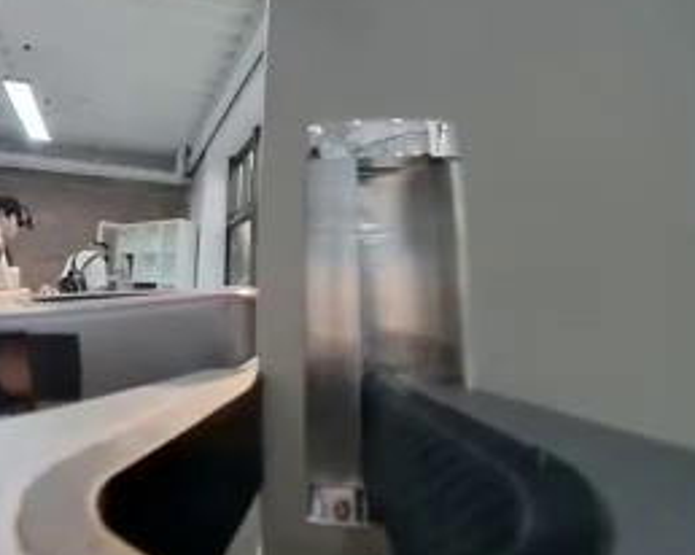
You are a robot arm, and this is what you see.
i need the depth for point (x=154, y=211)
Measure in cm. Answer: 429.0 cm
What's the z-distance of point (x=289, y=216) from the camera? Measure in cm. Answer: 10.8 cm
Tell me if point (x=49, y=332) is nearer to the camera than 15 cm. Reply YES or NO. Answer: YES
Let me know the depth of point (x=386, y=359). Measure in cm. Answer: 11.3 cm
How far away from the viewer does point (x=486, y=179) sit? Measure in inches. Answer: 4.2 in
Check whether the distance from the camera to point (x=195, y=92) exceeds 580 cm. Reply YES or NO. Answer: NO
